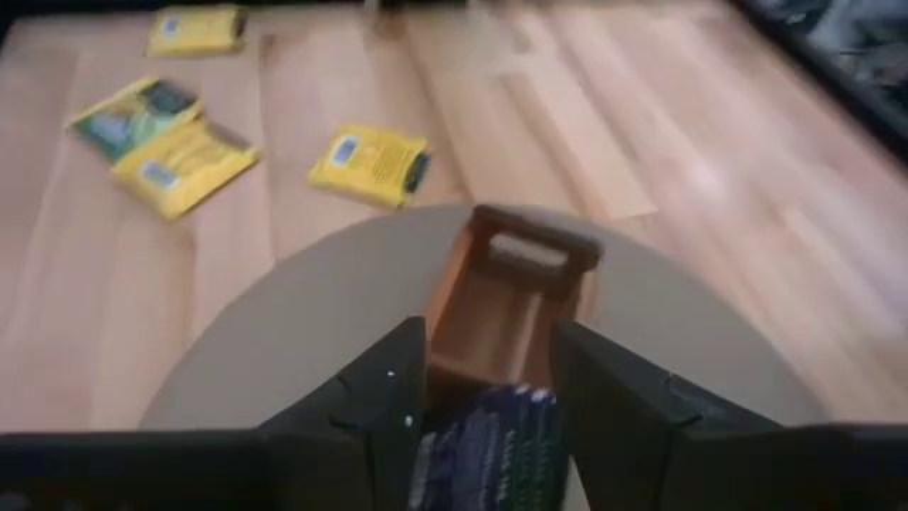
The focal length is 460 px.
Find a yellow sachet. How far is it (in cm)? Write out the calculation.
Location: (175, 169)
Edges: (137, 196), (228, 133)
Size in pixels = √((228 - 137)² + (196 - 133)²) = 111 px
Real size ≈ 7.5 cm
Depth = focal length · real size / size in pixels = 460 · 7.5 / 111 = 31.1 cm
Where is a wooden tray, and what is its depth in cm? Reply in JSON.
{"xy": [515, 283], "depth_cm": 27.3}
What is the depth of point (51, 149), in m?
0.318
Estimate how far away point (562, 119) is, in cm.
38.9
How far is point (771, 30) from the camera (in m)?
0.493
